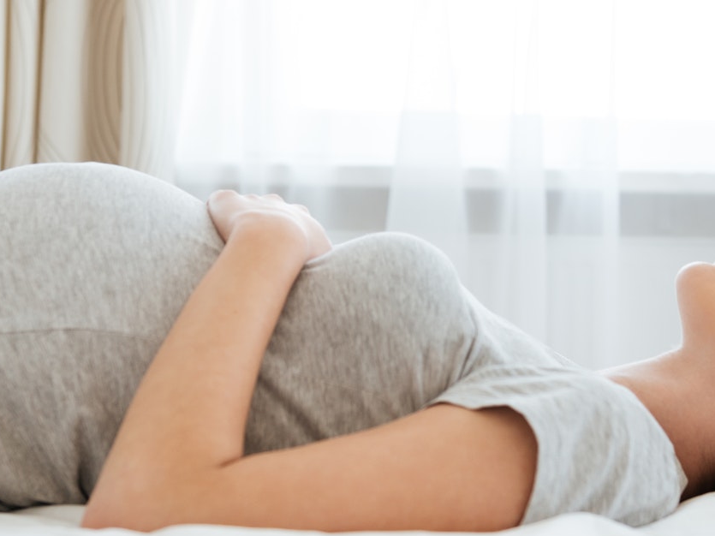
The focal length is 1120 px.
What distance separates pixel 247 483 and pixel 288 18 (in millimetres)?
1596

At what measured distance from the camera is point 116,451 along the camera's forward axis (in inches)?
33.1

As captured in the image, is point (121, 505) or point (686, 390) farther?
point (686, 390)

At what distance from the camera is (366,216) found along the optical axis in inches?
91.1

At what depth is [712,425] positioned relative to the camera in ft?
3.35

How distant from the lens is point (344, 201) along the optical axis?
2.31m

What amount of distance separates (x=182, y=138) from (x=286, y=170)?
225mm

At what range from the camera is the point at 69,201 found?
39.0 inches

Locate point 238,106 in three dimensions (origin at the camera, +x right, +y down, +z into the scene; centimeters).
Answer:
(-24, -33, 231)

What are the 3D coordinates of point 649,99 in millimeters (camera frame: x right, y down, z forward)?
(611, -351, 2281)

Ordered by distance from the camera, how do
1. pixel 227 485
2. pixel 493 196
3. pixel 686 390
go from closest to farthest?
pixel 227 485 < pixel 686 390 < pixel 493 196

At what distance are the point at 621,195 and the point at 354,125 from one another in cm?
58

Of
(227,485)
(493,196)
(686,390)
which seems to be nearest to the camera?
(227,485)

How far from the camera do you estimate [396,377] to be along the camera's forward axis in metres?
0.93

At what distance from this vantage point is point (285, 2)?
7.43 ft

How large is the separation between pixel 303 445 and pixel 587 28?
154 centimetres

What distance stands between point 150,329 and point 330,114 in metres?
1.40

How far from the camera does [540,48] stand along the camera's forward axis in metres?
2.22

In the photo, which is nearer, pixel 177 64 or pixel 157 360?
pixel 157 360

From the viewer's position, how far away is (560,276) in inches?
89.0

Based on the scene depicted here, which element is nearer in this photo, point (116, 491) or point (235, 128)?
point (116, 491)

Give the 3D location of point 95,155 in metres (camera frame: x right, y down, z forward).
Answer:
(-0.54, -0.24, 2.37)

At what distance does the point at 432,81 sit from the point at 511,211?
305 millimetres
